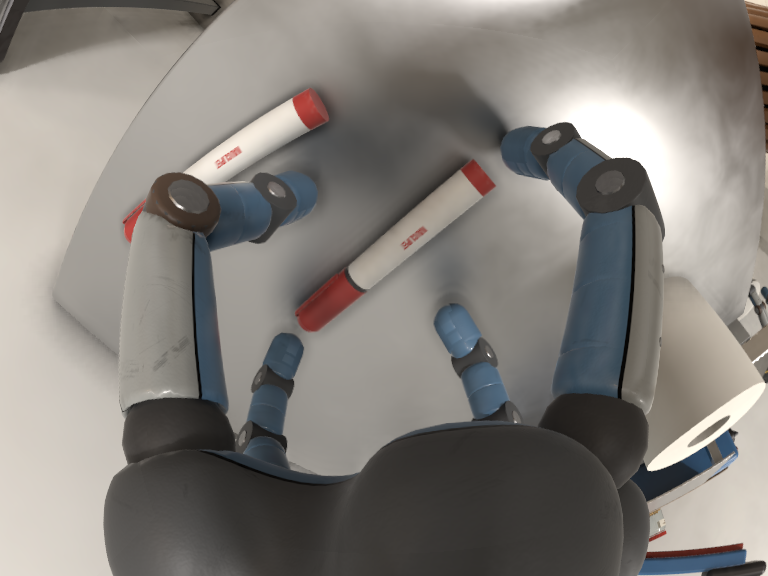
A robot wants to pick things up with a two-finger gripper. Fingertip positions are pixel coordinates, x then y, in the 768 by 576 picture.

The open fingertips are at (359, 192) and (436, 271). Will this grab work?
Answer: Yes

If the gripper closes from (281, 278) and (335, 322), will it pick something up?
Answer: No

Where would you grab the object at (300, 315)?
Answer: [[356, 227], [406, 270]]

